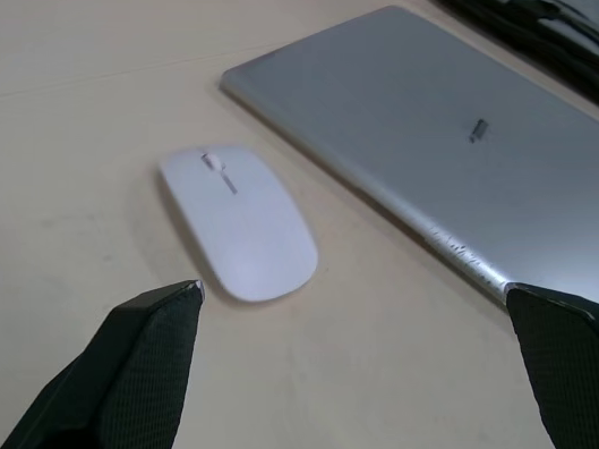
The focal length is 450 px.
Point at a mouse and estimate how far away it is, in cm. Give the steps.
Location: (239, 222)
Endpoints: (197, 242), (288, 193)
Size in pixels = sqrt((288 - 197)^2 + (242 - 193)^2) = 103 px
Actual size: about 5.2 cm
Depth = focal length * actual size / size in pixels = 450 * 5.2 / 103 = 22.7 cm
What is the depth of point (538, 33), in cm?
41.0
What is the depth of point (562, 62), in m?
0.402
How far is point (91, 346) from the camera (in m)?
0.067
